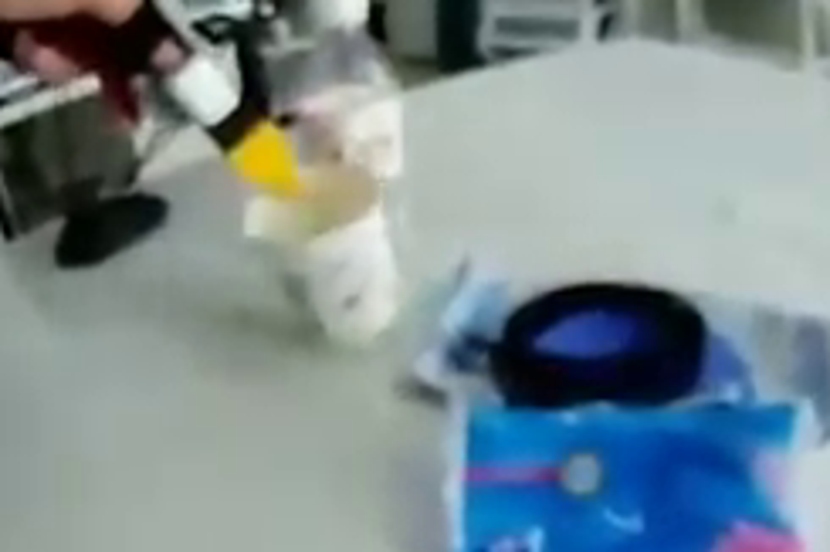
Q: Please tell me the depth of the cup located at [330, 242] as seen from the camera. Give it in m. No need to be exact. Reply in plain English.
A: The camera sees the cup located at [330, 242] at a depth of 0.33 m.
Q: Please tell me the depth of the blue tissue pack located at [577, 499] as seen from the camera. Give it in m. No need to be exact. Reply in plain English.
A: The camera sees the blue tissue pack located at [577, 499] at a depth of 0.26 m.
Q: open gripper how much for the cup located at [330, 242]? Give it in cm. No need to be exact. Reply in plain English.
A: Measured across, the cup located at [330, 242] comes to 6 cm.
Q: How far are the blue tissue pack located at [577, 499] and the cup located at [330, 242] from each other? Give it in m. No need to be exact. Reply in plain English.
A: The blue tissue pack located at [577, 499] and the cup located at [330, 242] sit about 0.16 m from each other.
